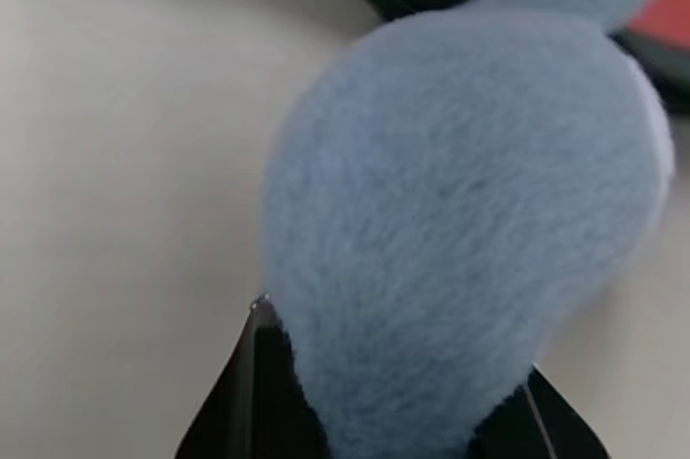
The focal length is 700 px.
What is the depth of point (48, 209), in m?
0.13
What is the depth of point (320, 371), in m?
0.06
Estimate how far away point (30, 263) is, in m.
0.13
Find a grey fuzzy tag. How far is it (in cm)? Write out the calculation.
Position in the image: (461, 225)
Endpoints: (274, 150), (564, 319)
Apparent size = sqrt((564 - 274)^2 + (319 - 150)^2) = 336 px
Real size: about 3.2 cm
Distance from the camera = focal length * real size / apparent size = 700 * 3.2 / 336 = 6.7 cm
